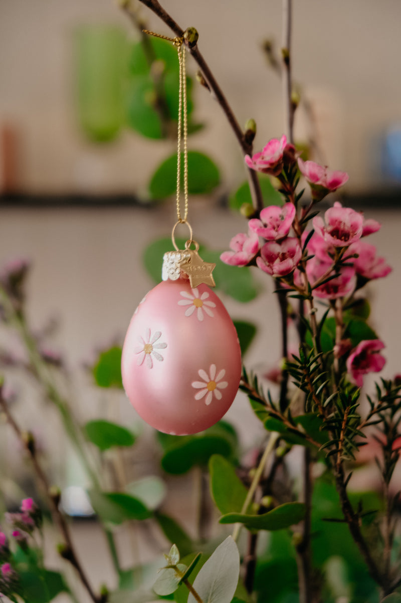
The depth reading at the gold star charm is 25.7 cm.
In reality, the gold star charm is 1.2 cm wide.
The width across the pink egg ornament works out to 4.0 cm.
